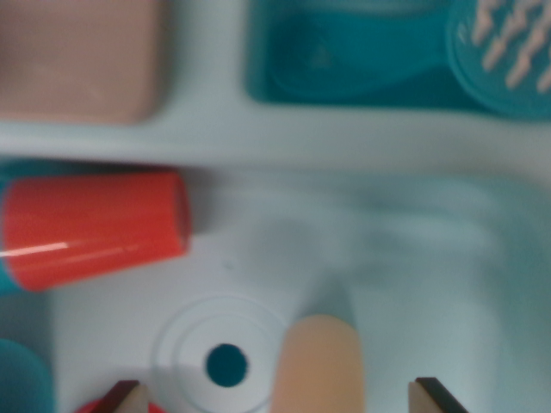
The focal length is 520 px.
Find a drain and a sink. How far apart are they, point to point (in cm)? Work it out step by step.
Drain: at (226, 365), depth ≈ 21.3 cm
Sink: at (414, 257), depth ≈ 20.1 cm
Difference in the image plane ≈ 8.5 cm
Depth difference = 21.3 − 20.1 = 1.2 cm
Straight-line distance = √(difference in the image plane² + depth difference²) = √(8.5² + 1.2²) = 8.6 cm
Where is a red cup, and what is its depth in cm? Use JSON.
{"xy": [94, 229], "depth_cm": 17.2}
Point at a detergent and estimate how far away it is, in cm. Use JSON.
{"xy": [318, 366], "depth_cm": 16.0}
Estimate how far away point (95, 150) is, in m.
0.140
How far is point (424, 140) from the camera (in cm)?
13.4
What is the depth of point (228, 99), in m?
0.135
